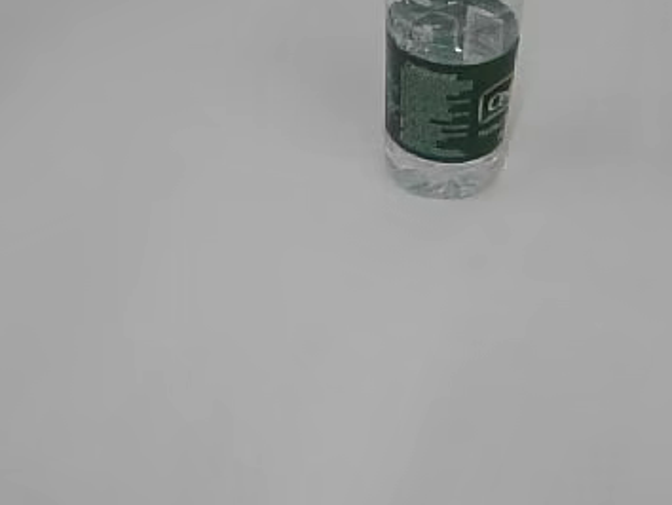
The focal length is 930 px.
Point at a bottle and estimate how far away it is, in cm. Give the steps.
Location: (452, 93)
Endpoints: (386, 77), (516, 79)
Apparent size = sqrt((516 - 386)**2 + (79 - 77)**2) = 130 px
Real size ~ 5.9 cm
Depth = focal length * real size / apparent size = 930 * 5.9 / 130 = 42.2 cm
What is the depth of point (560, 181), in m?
0.485
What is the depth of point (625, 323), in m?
0.432
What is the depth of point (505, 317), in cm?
42.9
